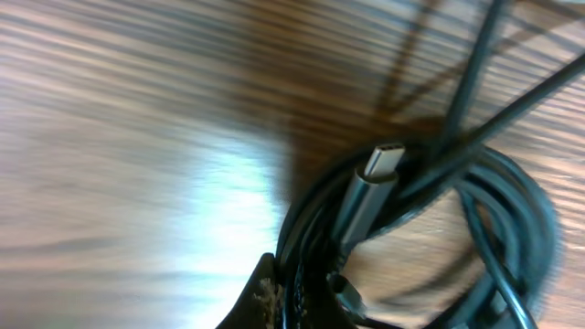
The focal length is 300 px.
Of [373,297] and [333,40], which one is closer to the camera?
[333,40]

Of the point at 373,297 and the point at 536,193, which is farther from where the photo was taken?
the point at 373,297

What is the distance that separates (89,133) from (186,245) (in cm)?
5.5

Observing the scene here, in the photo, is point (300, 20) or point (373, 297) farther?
point (373, 297)

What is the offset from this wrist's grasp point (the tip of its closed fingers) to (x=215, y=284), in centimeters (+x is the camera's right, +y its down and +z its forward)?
(-3.5, 2.1, 3.9)

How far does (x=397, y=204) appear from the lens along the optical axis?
97 millimetres

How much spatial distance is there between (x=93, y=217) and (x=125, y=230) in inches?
0.51

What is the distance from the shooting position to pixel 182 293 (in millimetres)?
138

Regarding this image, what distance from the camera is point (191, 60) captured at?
8.5cm

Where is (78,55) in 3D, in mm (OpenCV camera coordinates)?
(-62, -32, 85)

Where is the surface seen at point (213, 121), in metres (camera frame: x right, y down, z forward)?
(-0.025, -0.014, 0.094)

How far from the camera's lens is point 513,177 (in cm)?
9.7

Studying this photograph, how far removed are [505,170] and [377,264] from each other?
6.0cm

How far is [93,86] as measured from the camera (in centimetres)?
8.9

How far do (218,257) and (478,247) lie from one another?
103mm

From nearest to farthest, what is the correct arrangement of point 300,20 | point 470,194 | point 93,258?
point 300,20 < point 470,194 < point 93,258

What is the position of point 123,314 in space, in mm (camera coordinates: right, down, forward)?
(-85, 75, 148)

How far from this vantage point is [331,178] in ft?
0.32

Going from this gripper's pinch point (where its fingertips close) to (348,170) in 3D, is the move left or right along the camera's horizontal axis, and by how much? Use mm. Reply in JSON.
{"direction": "right", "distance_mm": 19}

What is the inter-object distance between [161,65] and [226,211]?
2.17 inches

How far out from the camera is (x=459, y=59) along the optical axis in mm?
83

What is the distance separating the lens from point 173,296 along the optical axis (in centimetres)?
13.9

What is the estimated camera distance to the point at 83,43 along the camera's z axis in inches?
3.26

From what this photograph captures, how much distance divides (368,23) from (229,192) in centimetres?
7.1

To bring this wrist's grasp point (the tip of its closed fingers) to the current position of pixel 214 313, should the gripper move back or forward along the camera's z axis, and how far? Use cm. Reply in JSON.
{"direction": "forward", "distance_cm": 5.0}

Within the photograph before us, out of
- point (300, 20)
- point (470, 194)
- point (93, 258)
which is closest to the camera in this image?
point (300, 20)

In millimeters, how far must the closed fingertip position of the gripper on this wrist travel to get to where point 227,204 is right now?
34
